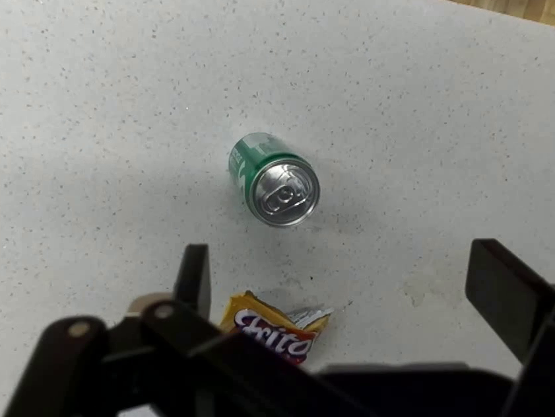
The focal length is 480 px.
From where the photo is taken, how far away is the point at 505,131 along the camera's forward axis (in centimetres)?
49.2

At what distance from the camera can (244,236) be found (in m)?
0.462

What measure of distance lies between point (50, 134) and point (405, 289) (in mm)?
381

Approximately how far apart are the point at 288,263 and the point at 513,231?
0.248 meters

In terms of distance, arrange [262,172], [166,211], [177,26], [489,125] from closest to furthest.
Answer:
[262,172] < [177,26] < [166,211] < [489,125]

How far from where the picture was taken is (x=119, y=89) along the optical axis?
393mm

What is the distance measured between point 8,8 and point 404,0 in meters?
0.321

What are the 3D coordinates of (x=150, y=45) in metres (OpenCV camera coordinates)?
(-0.104, -0.132, 0.387)

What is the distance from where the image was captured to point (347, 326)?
524 millimetres

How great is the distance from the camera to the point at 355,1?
0.415m

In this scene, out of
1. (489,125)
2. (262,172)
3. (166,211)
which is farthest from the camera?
(489,125)

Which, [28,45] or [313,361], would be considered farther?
[313,361]

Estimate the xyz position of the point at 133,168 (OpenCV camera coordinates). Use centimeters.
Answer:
(-12.6, -3.5, 41.6)

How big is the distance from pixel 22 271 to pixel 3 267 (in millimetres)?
16

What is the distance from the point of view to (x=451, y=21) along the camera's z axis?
17.34 inches

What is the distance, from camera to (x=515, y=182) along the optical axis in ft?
1.687

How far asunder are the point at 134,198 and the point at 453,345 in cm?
39.5

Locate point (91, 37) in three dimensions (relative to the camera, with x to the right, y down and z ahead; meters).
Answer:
(-0.148, -0.136, 0.376)

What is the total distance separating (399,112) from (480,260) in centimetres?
32.3

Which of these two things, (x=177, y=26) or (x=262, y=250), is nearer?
(x=177, y=26)

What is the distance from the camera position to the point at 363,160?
0.465 metres

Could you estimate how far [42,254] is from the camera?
0.421 meters

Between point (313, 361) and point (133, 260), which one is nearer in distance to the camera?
point (133, 260)
